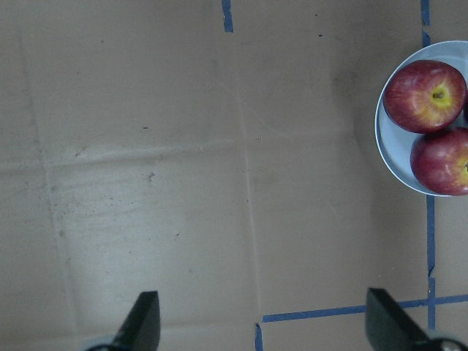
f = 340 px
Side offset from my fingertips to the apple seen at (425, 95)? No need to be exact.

18 centimeters to the right

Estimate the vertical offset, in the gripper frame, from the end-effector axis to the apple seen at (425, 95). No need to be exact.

12 centimeters up

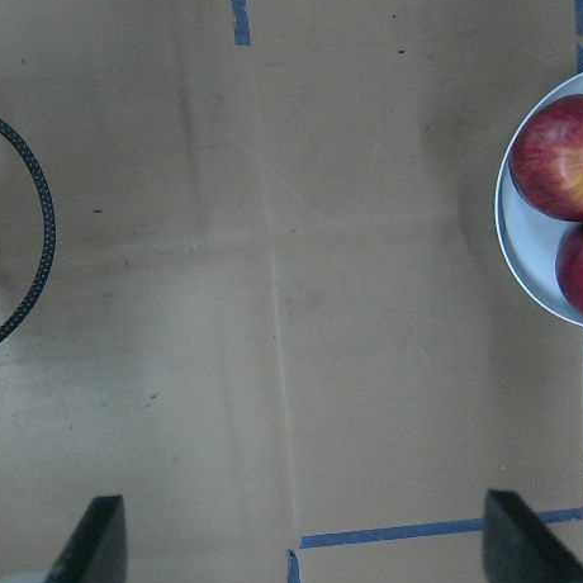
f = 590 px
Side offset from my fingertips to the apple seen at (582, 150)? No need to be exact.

18 centimeters to the right

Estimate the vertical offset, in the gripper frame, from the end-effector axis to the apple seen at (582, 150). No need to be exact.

13 centimeters up

